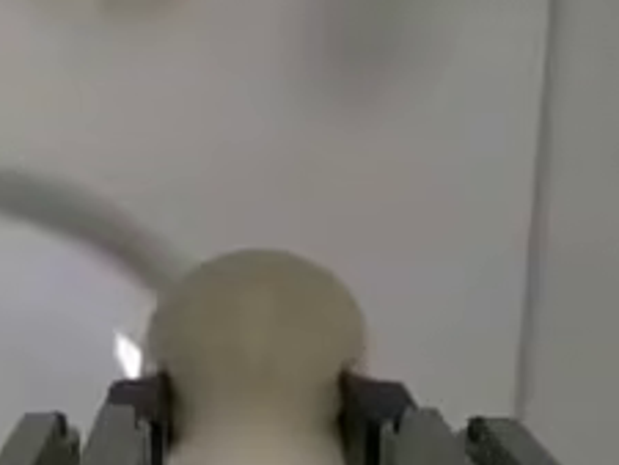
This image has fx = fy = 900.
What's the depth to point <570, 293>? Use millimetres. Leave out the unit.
554
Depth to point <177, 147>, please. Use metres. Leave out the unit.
0.476
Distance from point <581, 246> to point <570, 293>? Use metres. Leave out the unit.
0.029
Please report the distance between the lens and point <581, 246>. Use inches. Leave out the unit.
21.9
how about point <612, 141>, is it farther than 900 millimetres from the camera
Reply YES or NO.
NO
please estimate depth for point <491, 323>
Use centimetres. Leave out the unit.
53.7
